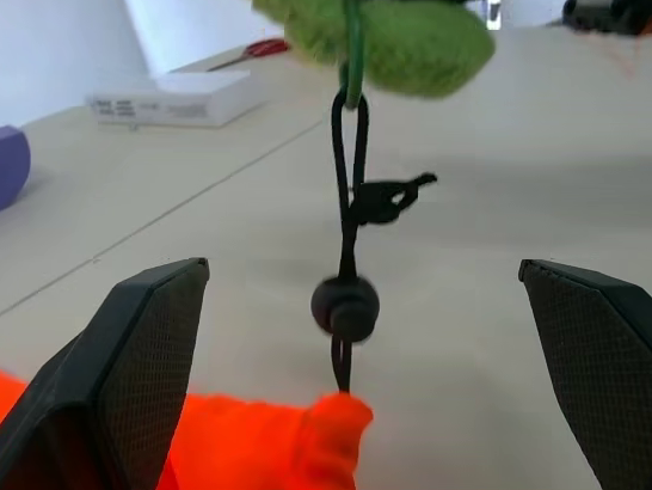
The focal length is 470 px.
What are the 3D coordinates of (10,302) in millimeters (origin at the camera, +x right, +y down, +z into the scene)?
(-167, 31, 245)

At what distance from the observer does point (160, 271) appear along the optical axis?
0.088 m

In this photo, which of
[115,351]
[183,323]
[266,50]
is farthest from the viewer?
[266,50]

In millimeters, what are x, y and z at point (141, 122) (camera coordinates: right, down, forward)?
(-188, -125, 474)

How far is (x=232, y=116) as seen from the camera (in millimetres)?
448

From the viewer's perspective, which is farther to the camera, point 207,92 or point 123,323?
point 207,92

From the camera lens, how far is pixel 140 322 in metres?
0.069

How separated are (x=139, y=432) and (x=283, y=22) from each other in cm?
8.4

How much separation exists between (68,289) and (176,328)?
19.8cm

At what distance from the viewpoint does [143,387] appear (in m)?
0.069

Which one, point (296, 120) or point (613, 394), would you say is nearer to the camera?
point (613, 394)

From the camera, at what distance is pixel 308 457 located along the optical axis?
0.115 m

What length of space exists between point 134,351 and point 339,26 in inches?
2.94

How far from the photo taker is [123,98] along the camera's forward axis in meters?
0.465

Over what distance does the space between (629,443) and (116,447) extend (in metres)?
0.072

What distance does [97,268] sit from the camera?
0.260m

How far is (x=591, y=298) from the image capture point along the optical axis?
7.8 cm
